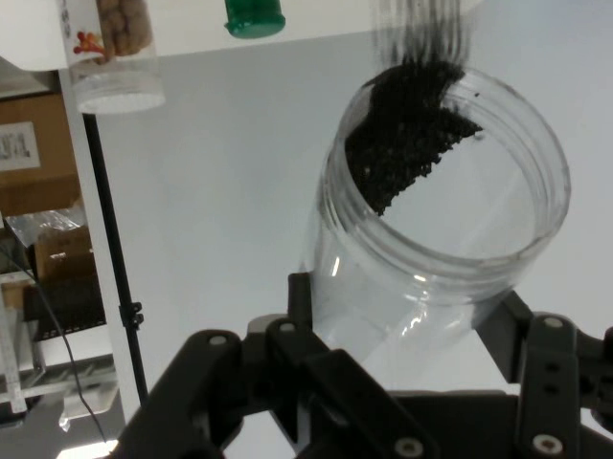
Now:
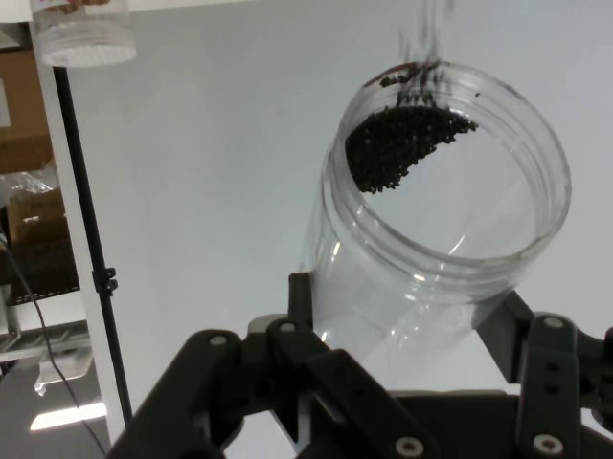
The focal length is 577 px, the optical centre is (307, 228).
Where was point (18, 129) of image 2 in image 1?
[47, 169]
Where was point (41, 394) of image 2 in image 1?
[66, 429]
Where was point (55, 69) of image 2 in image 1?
[84, 115]
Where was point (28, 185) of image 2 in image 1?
[56, 223]
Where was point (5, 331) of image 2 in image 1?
[30, 366]
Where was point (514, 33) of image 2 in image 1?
[527, 65]
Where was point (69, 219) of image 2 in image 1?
[96, 255]
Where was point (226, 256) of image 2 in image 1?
[248, 289]
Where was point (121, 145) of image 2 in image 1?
[146, 183]
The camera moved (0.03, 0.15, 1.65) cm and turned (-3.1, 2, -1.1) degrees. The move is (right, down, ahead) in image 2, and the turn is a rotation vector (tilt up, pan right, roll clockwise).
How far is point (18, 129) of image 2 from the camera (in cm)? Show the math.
In image 1: (47, 169)
Lens distortion: small
Corrected for the turn = (47, 169) rotated by (3.1, -2, 1.1) degrees = (22, 131)
Parallax in x = 22 - 18 = 4 px, too small to triangulate
Depth by eye ≈ 118.3 cm
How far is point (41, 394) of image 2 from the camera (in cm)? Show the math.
In image 1: (66, 429)
Lens distortion: small
Corrected for the turn = (66, 429) rotated by (3.1, -2, 1.1) degrees = (43, 393)
Parallax in x = 43 - 41 = 2 px, too small to triangulate
Depth by eye ≈ 316.6 cm
